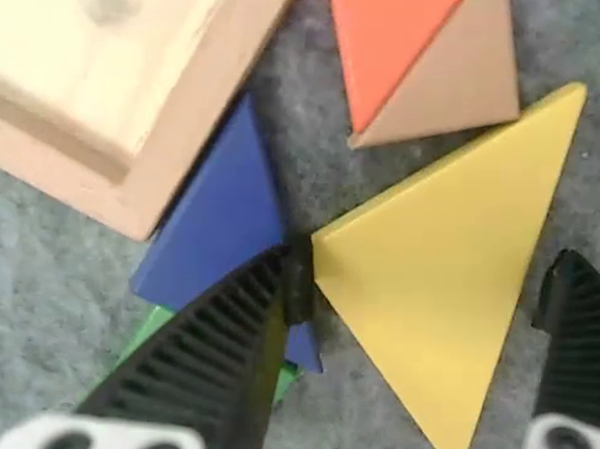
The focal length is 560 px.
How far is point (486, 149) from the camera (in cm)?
11.5
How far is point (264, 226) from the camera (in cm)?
11.9
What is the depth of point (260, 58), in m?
0.116
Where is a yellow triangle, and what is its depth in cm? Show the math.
Position in the image: (421, 270)
Opposite edges: (344, 215), (523, 275)
Size in the image = sqrt((523 - 344)**2 + (275 - 215)**2) = 189 px
Real size ~ 4.1 cm
Depth = focal length * real size / size in the image = 560 * 4.1 / 189 = 12.1 cm
